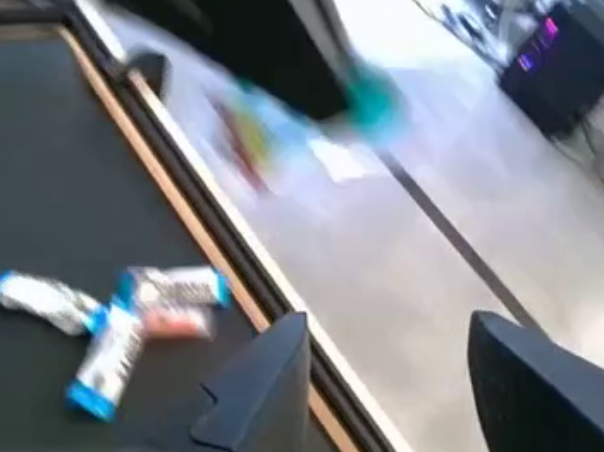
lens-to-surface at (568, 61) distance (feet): 8.5
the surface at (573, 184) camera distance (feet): 8.5
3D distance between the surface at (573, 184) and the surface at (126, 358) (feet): 8.5
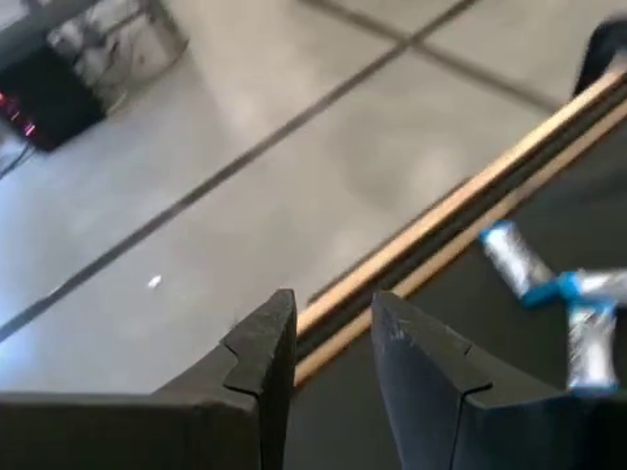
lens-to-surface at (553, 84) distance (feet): 5.6
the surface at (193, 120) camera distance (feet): 7.4
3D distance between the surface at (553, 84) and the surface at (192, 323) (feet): 5.5
